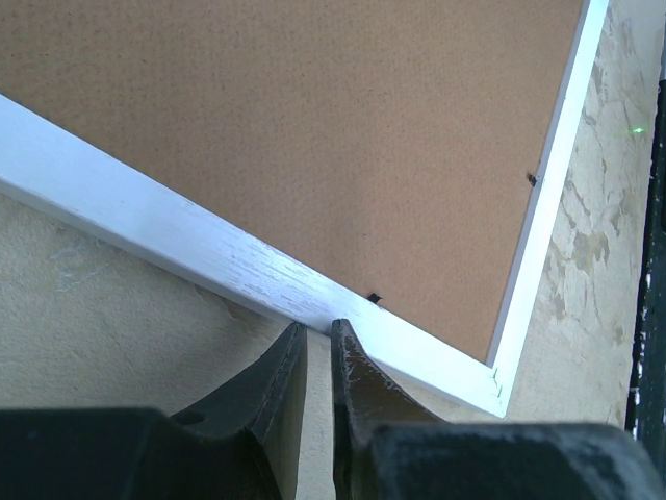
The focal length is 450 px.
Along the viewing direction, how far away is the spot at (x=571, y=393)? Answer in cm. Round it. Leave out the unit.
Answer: 27
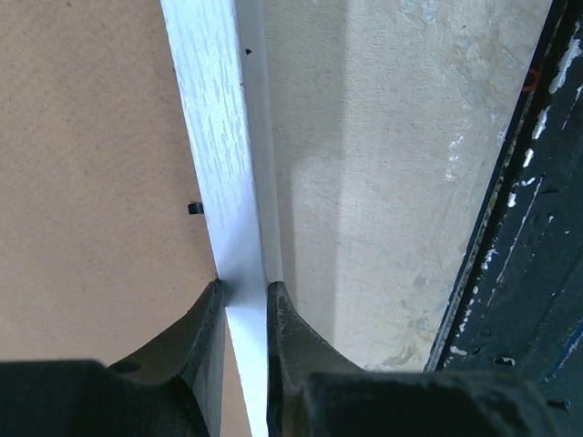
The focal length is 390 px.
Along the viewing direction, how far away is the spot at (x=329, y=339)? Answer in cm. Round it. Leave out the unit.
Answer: 25
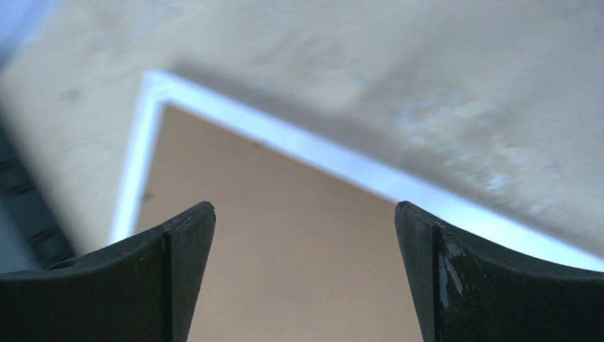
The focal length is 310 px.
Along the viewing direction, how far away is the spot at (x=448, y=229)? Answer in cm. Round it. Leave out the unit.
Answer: 10
